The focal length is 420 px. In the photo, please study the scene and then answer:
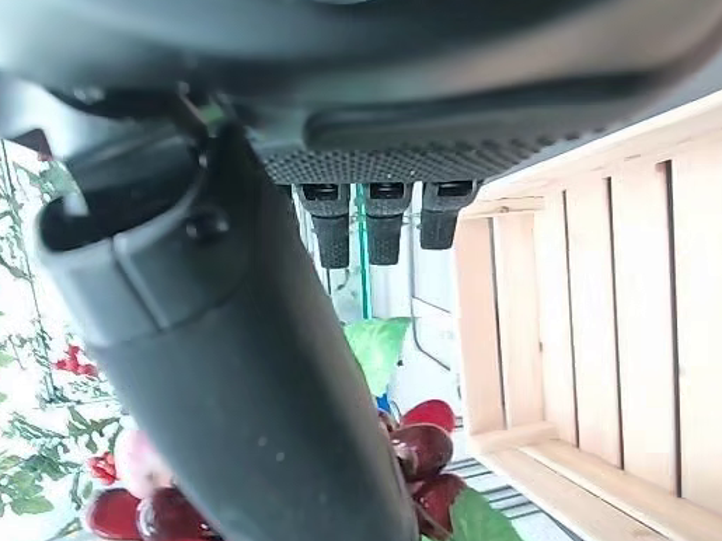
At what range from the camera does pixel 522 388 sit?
551 mm

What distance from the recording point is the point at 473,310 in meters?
0.54

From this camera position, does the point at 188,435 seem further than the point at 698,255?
No

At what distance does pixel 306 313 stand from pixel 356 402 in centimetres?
2.1

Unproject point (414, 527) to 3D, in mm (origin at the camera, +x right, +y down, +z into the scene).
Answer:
(12, 57, 90)

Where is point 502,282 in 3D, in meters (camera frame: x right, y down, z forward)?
(0.175, 0.016, 0.543)

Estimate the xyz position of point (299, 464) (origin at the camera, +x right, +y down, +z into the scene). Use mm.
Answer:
(-10, 31, 65)

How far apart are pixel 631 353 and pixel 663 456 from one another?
0.10 metres

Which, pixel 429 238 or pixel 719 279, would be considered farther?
pixel 719 279

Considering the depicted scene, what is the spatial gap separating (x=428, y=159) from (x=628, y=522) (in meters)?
0.45

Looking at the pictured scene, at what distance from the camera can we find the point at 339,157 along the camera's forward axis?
0.07 m

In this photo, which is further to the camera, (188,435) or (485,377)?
(485,377)

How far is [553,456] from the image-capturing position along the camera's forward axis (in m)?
0.51

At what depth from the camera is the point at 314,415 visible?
0.212 feet

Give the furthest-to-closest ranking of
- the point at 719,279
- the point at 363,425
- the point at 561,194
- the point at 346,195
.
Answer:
1. the point at 561,194
2. the point at 719,279
3. the point at 346,195
4. the point at 363,425

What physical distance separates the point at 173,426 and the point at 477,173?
2.61 inches

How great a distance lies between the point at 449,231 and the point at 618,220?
340 mm

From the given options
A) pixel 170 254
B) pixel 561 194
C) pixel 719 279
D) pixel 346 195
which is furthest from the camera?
pixel 561 194

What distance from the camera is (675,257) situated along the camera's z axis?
15.06 inches

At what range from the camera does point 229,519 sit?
0.219ft

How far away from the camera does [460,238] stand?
53.2 cm

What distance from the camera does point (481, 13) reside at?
4.4cm

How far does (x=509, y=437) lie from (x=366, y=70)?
0.58 metres
